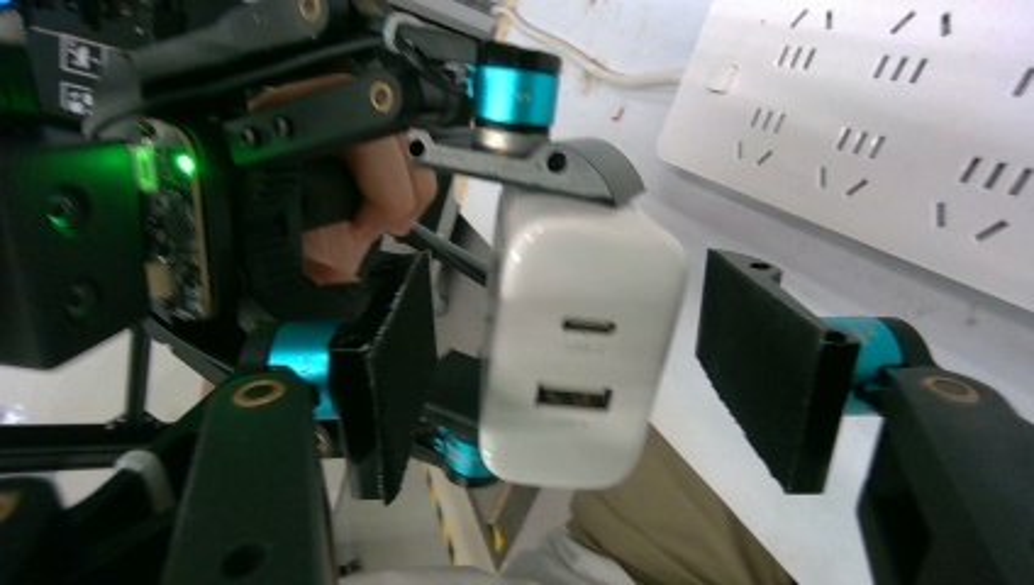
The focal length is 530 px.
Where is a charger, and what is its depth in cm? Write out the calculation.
Location: (586, 283)
Endpoints: (488, 332), (665, 355)
Size in pixels = sqrt((665 - 488)^2 + (355 - 332)^2) = 178 px
True size: about 2.4 cm
Depth = focal length * true size / size in pixels = 530 * 2.4 / 178 = 7.1 cm
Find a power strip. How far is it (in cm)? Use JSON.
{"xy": [852, 110], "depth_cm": 18.6}
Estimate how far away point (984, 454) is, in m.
0.065
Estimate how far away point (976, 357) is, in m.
0.170
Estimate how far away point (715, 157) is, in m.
0.238
